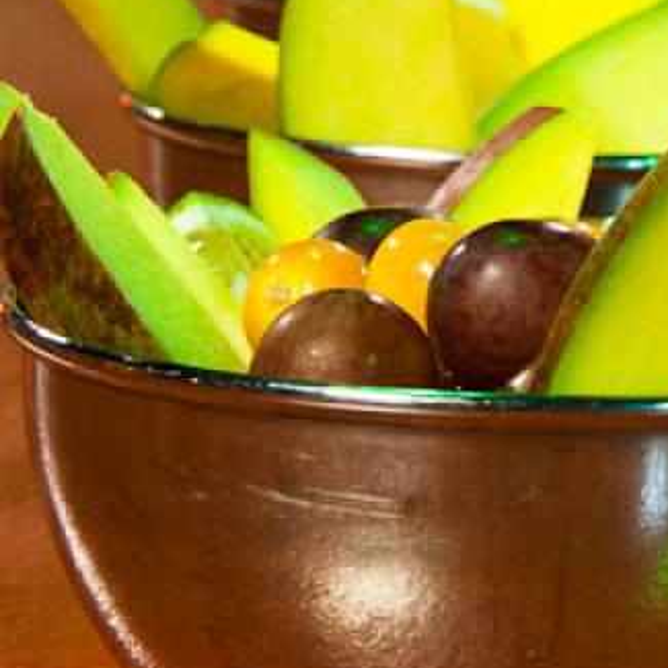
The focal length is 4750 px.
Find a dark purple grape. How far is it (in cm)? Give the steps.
Location: (346, 344)
Opposite edges: (262, 338), (432, 350)
Size in pixels = sqrt((432 - 262)**2 + (350 - 338)**2) = 170 px
Physical size ~ 2.2 cm
Distance from the camera = focal length * physical size / size in pixels = 4750 * 2.2 / 170 = 61.5 cm
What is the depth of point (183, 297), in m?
0.65
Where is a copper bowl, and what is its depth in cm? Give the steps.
Location: (360, 163)
Opposite edges: (142, 151), (636, 183)
Size in pixels = sqrt((636 - 142)**2 + (183 - 151)**2) = 495 px
Physical size ~ 8.4 cm
Distance from the camera = focal length * physical size / size in pixels = 4750 * 8.4 / 495 = 80.6 cm
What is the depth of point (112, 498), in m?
0.64
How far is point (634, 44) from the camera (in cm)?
77.7
